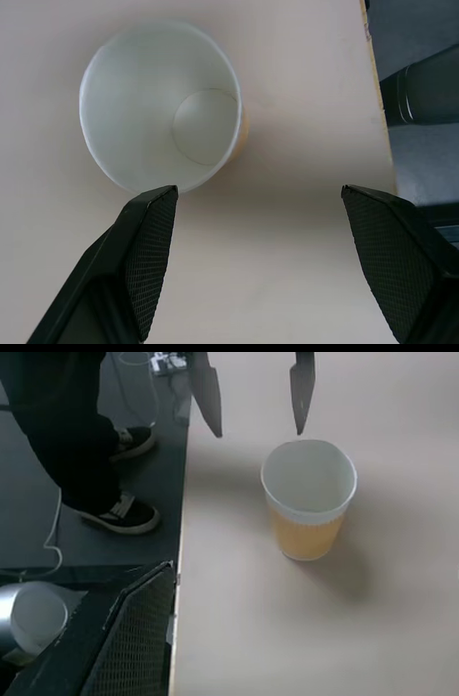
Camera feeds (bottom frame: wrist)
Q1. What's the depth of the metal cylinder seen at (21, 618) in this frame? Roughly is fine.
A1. 45 centimeters

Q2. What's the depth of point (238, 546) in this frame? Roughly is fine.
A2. 40 centimeters

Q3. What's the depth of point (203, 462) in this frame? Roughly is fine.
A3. 45 centimeters

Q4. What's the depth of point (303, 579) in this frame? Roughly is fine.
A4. 37 centimeters

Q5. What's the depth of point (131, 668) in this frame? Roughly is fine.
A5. 8 centimeters

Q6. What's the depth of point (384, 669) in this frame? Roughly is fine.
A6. 33 centimeters

